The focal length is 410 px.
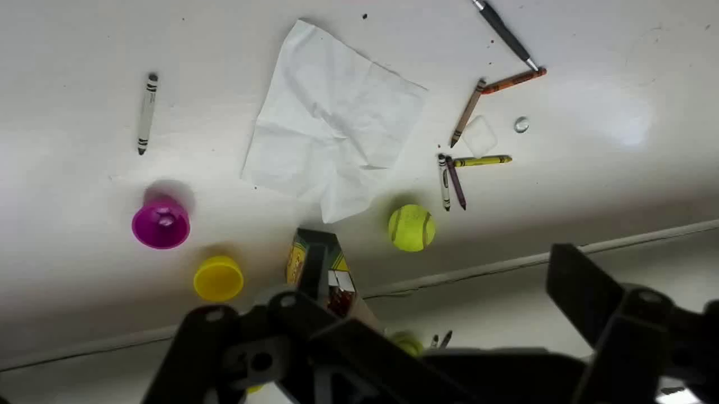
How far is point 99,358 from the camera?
0.560 metres

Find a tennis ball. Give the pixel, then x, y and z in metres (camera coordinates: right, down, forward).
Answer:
[412,227], at (0.067, 0.033, 0.522)

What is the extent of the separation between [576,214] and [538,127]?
18.7 centimetres

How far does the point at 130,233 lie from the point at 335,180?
0.824ft

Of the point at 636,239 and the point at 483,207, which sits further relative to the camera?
the point at 636,239

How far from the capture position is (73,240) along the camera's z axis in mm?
482

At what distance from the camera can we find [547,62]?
51.7 cm

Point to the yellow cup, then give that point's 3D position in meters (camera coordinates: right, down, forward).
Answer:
[218, 279], at (-0.177, 0.098, 0.519)

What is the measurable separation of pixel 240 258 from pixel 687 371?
1.636ft

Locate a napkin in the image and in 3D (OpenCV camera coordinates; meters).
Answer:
[337, 117], at (-0.026, -0.099, 0.484)

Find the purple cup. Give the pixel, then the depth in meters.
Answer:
(161,225), 0.487 meters

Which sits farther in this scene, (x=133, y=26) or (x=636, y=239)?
(x=636, y=239)

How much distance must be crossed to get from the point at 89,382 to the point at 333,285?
398mm

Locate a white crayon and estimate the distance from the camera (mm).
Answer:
(147,114), 435 mm

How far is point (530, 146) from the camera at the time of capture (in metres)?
0.573

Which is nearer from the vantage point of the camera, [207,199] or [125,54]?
[125,54]

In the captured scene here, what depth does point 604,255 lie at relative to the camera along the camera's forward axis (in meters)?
0.713

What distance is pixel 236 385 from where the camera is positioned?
11.1cm

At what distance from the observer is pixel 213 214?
1.662 feet

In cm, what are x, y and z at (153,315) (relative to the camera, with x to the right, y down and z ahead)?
(-27.6, 15.3, 55.7)

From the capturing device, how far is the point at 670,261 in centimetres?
72.0

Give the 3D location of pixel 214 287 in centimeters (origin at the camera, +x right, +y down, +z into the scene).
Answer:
(-18.2, 10.7, 51.9)
